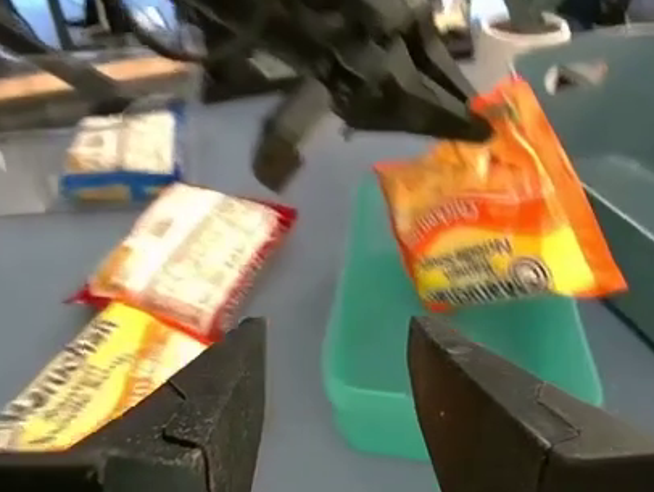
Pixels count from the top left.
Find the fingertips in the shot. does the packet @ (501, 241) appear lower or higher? higher
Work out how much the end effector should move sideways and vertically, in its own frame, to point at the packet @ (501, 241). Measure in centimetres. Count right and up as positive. [9.9, -3.7]
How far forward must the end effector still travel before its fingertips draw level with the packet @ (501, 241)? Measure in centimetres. 17.2
